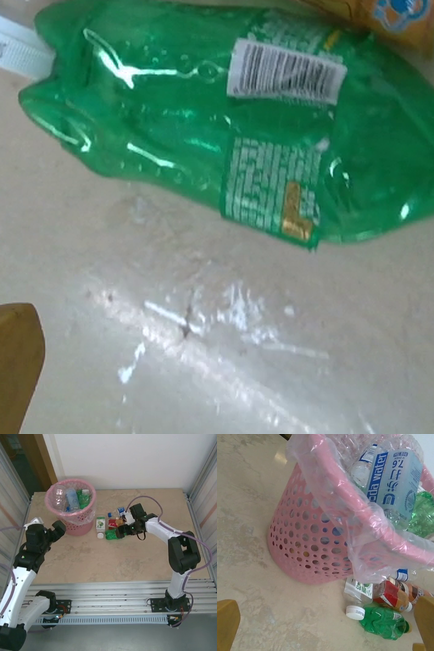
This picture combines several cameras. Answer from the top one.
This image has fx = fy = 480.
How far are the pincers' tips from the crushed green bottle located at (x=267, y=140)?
~0.060 m

